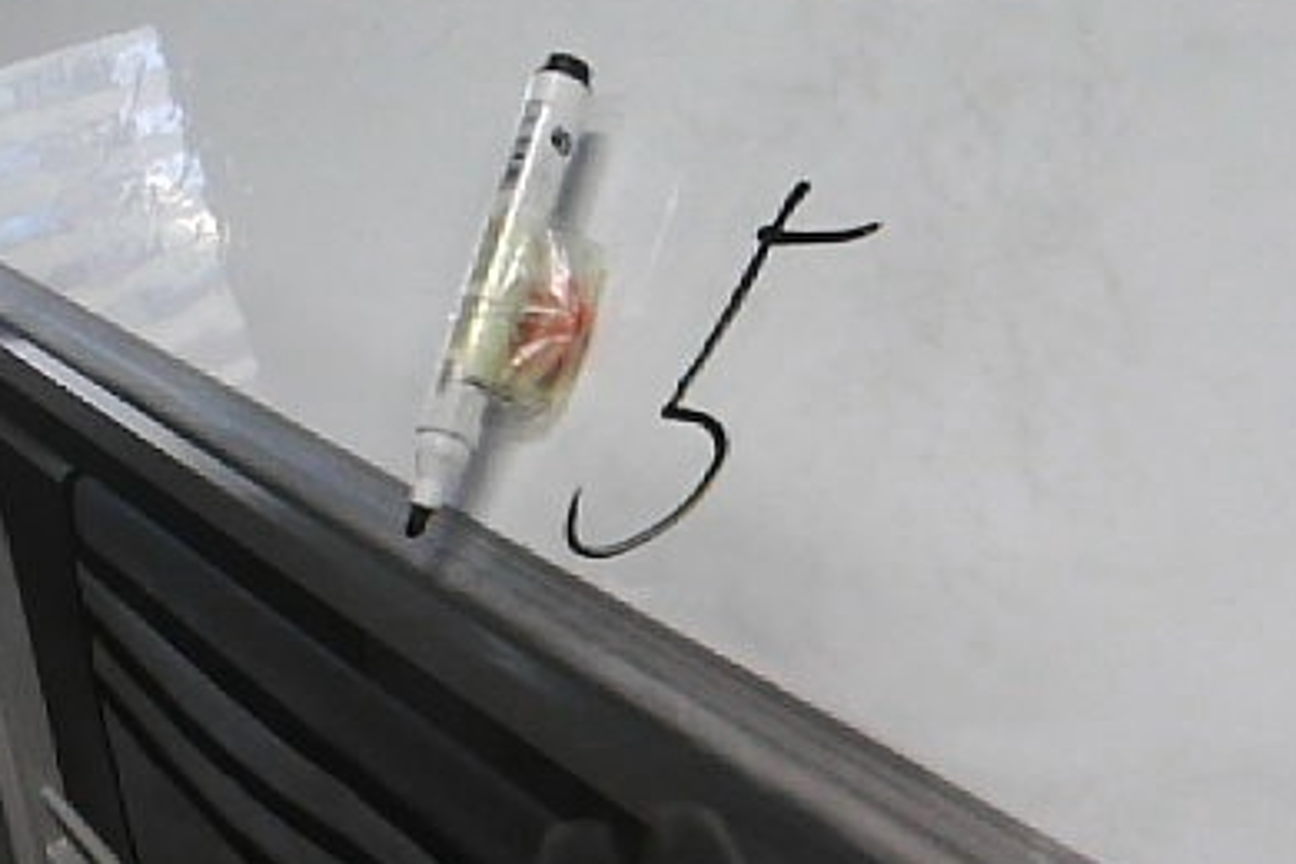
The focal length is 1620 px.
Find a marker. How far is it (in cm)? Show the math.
Pixel: (516, 234)
Edge pixels: (420, 532), (575, 59)
Size in pixels = sqrt((575 - 420)**2 + (532 - 59)**2) = 498 px
True size ~ 12.7 cm
Depth = focal length * true size / size in pixels = 1620 * 12.7 / 498 = 41.3 cm
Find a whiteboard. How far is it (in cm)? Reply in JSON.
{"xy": [1211, 483], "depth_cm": 28.5}
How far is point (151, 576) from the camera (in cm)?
69.4
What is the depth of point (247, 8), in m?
0.588
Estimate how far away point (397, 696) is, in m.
0.539
